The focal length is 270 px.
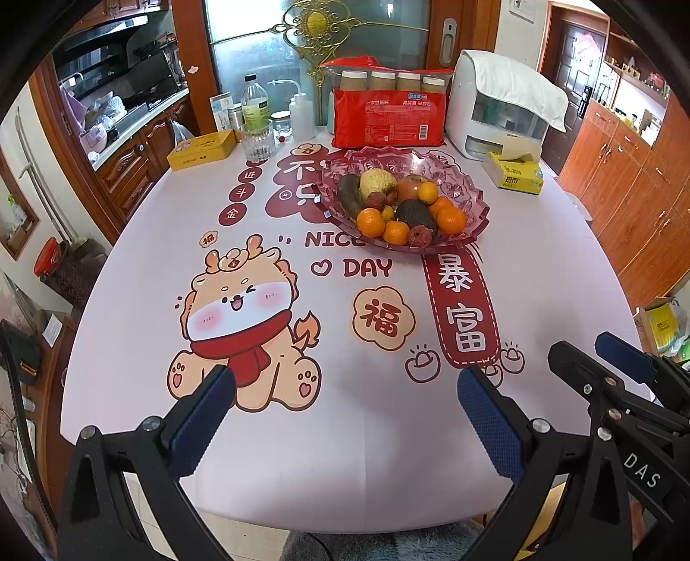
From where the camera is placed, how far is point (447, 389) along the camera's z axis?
280mm

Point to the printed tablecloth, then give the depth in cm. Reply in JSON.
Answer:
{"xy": [345, 432], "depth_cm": 25.8}

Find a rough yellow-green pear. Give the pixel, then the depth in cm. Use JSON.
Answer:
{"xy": [377, 184], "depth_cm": 37.7}

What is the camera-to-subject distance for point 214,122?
0.598m

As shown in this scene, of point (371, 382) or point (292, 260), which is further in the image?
point (292, 260)

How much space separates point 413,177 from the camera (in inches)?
15.73

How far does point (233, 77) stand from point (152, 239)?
52.6 cm

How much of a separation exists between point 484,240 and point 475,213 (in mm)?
71

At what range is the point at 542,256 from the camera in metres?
0.393

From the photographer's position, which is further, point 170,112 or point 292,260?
point 170,112

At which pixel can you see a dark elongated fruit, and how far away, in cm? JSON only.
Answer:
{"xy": [350, 194], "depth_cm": 37.8}

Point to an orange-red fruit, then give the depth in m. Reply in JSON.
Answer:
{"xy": [410, 188], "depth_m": 0.393}

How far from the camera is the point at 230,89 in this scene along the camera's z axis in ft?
1.807

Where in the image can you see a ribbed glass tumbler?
(258, 143)

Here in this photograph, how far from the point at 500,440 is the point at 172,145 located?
212.8 centimetres

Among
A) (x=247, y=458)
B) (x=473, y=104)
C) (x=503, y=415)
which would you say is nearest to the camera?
(x=503, y=415)

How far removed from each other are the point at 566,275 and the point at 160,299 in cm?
71.3

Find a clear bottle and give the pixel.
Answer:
(255, 104)

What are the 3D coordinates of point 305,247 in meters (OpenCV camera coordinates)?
(-0.057, -0.069, 0.397)

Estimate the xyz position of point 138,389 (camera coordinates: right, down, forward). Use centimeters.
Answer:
(-28.6, 13.4, 27.0)

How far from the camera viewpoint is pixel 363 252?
1.281 ft

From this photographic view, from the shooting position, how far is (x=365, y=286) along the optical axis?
14.11 inches

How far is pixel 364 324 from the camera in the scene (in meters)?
0.328
